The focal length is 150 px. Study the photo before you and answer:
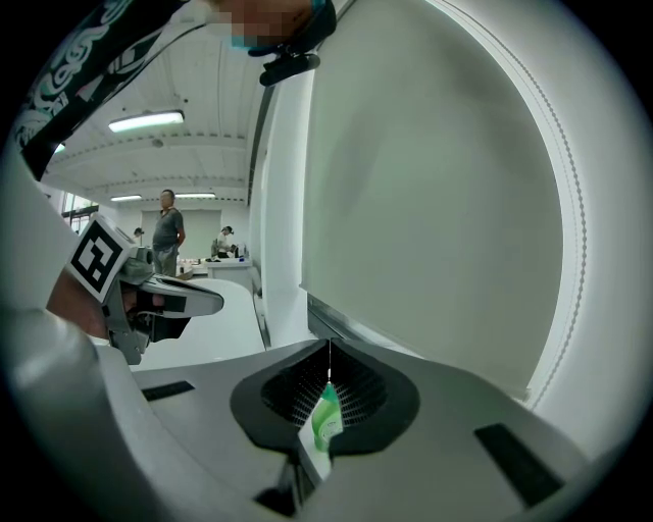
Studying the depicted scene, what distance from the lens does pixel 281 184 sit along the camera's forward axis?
72.7 cm

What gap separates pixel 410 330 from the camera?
26.1cm

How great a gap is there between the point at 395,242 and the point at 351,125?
39.7 centimetres

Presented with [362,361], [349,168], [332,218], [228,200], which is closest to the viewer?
[362,361]

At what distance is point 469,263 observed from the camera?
0.172 meters

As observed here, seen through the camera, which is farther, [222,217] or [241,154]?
[222,217]

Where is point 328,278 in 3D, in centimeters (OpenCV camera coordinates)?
(-0.1, 6.1, 54.7)

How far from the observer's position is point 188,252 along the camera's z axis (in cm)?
439.1

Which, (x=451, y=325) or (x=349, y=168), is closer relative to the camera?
(x=451, y=325)

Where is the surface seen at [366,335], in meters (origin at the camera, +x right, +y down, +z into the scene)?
(0.223, 0.428, 0.823)

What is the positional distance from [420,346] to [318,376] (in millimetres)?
244

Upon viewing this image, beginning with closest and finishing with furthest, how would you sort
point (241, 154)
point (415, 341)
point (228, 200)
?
1. point (415, 341)
2. point (241, 154)
3. point (228, 200)

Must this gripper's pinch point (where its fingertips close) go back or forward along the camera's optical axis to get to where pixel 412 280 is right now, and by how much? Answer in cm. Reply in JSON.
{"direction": "forward", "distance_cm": 15.4}

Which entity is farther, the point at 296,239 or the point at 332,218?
the point at 296,239

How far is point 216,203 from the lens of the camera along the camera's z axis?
457.5cm

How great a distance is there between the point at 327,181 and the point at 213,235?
5.883 metres

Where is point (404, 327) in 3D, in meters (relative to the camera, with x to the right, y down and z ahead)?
(0.152, 0.131, 0.273)

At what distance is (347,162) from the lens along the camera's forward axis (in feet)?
1.363

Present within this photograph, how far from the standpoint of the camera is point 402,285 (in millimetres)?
280

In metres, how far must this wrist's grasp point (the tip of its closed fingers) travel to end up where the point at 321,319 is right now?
1.008

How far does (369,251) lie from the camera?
358 millimetres

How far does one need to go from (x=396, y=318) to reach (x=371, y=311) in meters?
0.074

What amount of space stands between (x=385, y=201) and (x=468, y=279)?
220 mm

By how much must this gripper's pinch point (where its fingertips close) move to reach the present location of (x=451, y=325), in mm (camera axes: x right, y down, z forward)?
(202, 48, 87)

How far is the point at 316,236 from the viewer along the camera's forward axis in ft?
2.050

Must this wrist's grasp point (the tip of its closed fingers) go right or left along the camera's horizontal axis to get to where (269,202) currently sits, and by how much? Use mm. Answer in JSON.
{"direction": "left", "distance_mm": 286}

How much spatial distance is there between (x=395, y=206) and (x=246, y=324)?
879 millimetres
